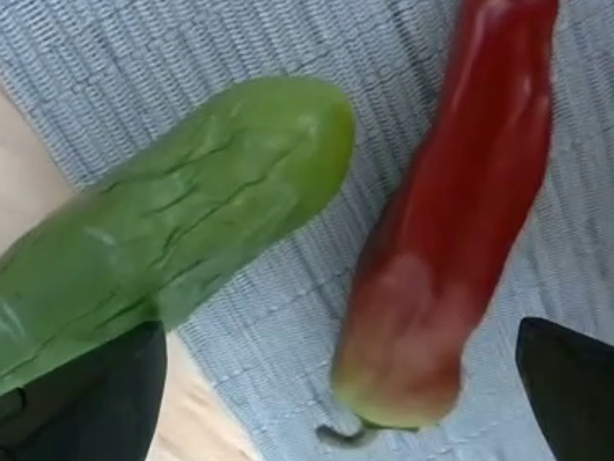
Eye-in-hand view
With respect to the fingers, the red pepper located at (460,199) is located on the right.
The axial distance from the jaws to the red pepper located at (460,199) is 1in.
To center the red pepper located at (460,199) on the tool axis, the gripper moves 1in to the right and 1in up.
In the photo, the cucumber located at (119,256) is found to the left of the gripper.
